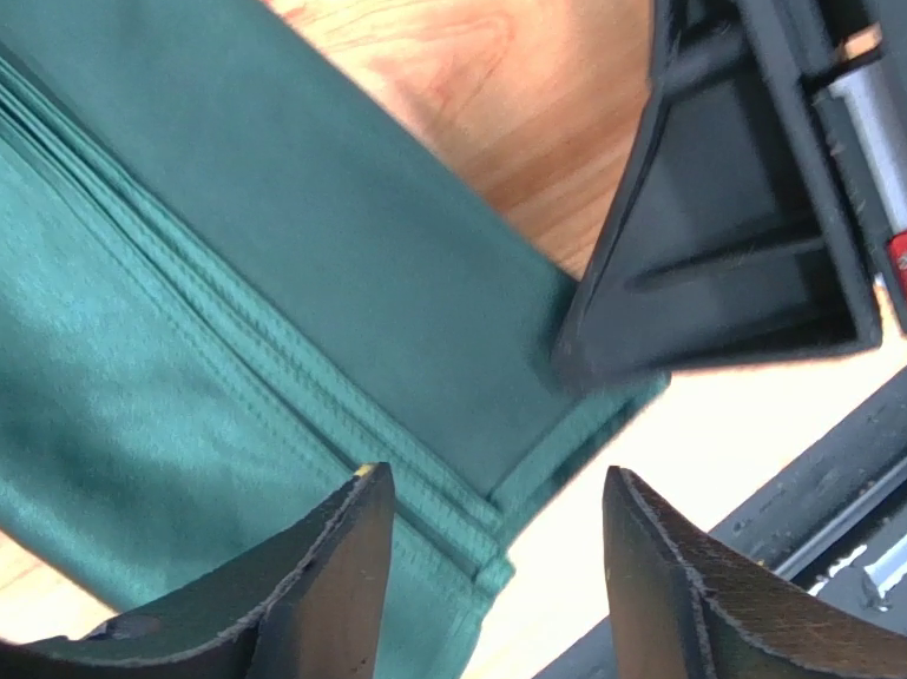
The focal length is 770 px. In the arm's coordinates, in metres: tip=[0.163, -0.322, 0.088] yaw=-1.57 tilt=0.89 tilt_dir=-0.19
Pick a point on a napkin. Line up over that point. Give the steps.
Napkin: pixel (90, 279)
Going straight down, the gripper lands at: (438, 454)
Offset right in the picture ≈ -0.094 m
Offset up in the picture ≈ 0.048 m
Picture right, in the arm's axes = (cos(yaw), sin(yaw)) = (cos(-1.57), sin(-1.57)) = (0.001, -1.000)
Picture up, in the arm's axes = (-sin(yaw), cos(yaw)) = (1.000, 0.001)
Move = offset right × picture right + offset up × picture up = -0.094 × (0.001, -1.000) + 0.048 × (1.000, 0.001) = (0.048, 0.094) m
New position = tip + move = (0.163, -0.322) + (0.048, 0.094) = (0.211, -0.228) m
Length of the move = √(0.048² + 0.094²) = 0.106 m
Already lined up (within 0.02 m)? 0.106 ≥ 0.02, so no
